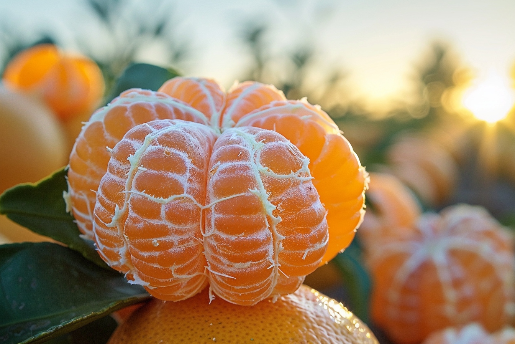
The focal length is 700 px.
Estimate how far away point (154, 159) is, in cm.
12.9
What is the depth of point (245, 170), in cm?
12.9
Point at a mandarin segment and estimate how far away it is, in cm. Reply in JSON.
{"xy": [157, 206], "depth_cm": 12.7}
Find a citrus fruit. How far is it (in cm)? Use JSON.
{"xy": [214, 189], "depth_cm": 12.9}
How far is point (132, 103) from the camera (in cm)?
14.3
